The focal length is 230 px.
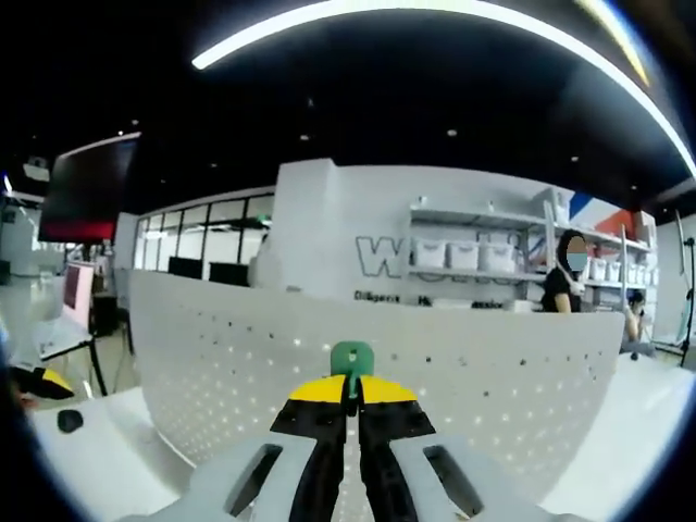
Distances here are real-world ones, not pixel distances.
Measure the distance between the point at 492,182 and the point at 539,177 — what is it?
0.780 m

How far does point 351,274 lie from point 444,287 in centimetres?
106.3

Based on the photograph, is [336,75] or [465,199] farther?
[465,199]

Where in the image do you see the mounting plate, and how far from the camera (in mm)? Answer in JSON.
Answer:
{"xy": [468, 382], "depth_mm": 140}

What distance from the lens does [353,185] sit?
9.016 ft

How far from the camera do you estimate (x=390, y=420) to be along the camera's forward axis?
0.066 metres

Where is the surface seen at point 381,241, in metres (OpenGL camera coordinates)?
(0.336, 0.326, -2.634)

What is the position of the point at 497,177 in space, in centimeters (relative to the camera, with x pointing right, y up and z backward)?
(181.2, 115.3, -228.9)

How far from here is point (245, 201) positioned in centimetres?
360.1

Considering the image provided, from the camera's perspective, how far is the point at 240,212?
361.7cm

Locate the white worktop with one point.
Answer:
[87, 457]

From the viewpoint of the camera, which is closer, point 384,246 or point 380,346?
point 380,346

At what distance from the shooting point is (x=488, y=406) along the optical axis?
133 mm

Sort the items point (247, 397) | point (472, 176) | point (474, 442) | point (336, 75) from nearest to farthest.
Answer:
point (474, 442) → point (247, 397) → point (336, 75) → point (472, 176)

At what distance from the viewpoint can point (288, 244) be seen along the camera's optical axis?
2.650 metres

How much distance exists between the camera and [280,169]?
9.076 feet

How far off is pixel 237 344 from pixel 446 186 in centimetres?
279.4

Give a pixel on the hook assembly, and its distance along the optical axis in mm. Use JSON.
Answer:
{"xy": [351, 359], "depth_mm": 126}

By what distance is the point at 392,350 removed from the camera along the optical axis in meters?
0.156

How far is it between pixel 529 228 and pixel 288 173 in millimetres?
3029
